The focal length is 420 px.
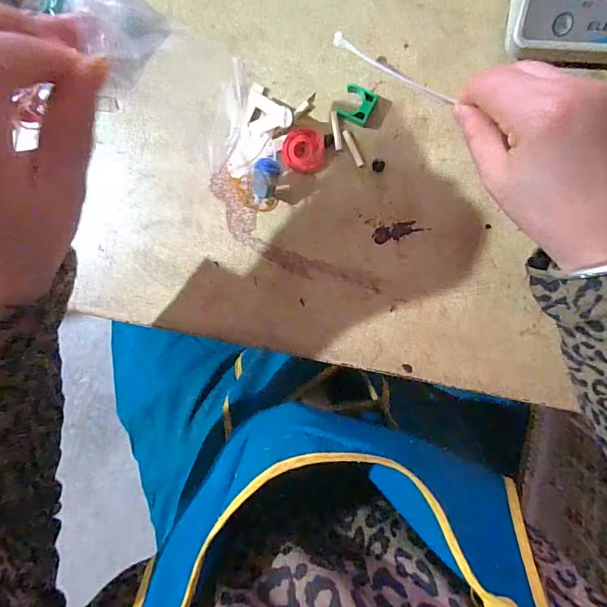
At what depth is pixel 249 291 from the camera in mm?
344

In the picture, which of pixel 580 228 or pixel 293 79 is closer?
pixel 580 228

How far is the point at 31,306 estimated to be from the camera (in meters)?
0.220

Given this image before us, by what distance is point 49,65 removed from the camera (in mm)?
158

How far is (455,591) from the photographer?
0.780 ft

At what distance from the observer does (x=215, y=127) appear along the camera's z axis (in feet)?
1.064

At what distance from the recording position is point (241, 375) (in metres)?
0.505

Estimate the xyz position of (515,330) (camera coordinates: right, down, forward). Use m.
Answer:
(0.158, 0.018, 0.319)

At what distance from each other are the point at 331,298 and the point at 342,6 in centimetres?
22.7

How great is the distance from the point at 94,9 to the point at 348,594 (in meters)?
0.427

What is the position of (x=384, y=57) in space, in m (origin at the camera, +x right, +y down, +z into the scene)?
(0.062, -0.189, 0.306)

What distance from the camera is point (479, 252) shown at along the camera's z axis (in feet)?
1.039

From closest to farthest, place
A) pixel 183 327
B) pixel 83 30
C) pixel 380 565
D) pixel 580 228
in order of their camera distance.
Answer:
pixel 83 30 < pixel 580 228 < pixel 380 565 < pixel 183 327

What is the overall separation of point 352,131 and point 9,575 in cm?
35.6

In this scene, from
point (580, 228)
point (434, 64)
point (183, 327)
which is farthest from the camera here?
point (183, 327)

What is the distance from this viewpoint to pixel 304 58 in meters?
0.314

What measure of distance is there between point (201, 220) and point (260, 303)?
0.083 metres

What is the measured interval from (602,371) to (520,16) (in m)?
0.234

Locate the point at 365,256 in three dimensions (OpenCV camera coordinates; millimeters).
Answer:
(48, -38, 328)

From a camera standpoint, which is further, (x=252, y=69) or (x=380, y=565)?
(x=252, y=69)

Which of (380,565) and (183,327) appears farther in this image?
(183,327)

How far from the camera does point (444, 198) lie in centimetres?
31.3

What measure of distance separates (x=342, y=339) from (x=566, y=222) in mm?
174
